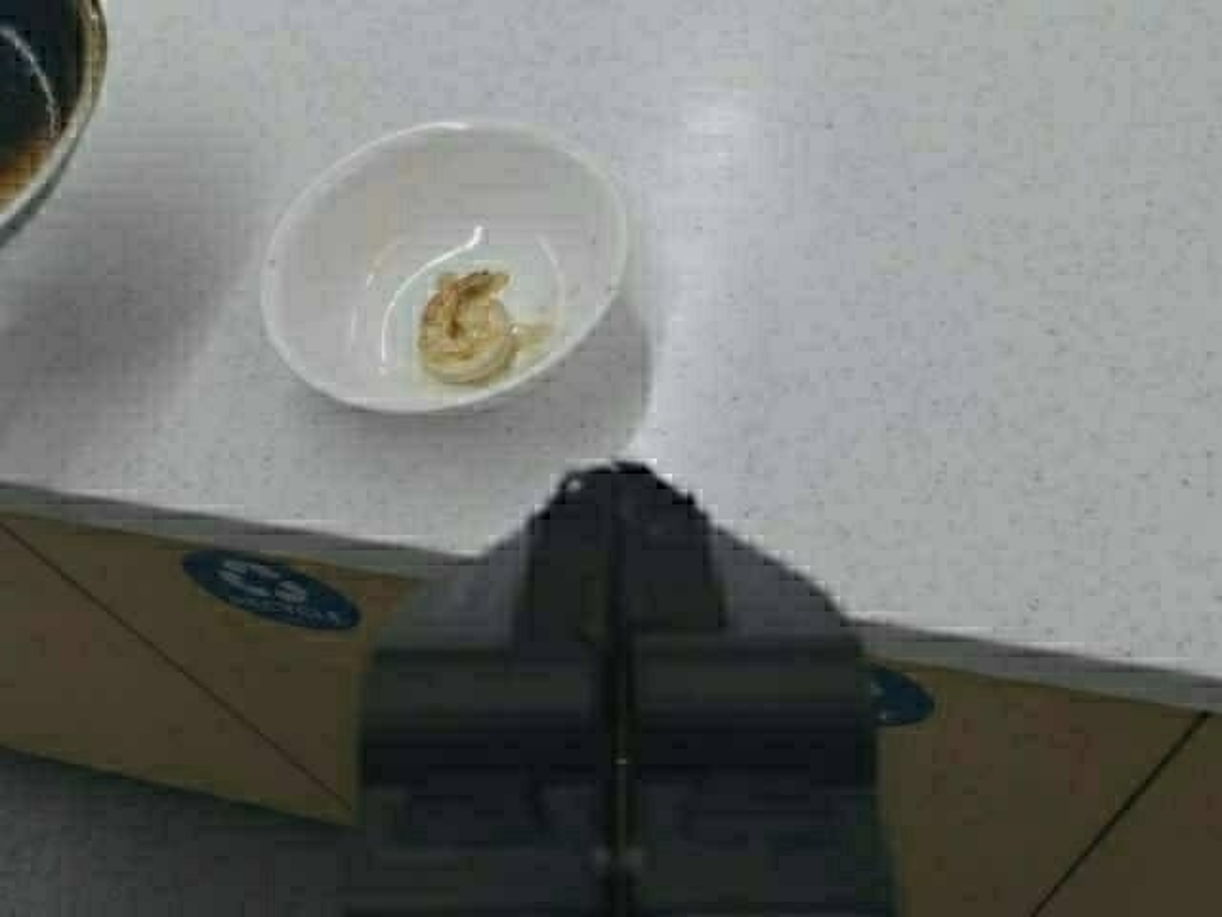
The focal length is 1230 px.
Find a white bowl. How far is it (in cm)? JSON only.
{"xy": [440, 199], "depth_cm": 49.8}
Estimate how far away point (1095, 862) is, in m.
0.66
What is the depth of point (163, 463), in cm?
47.7
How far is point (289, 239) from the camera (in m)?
0.48
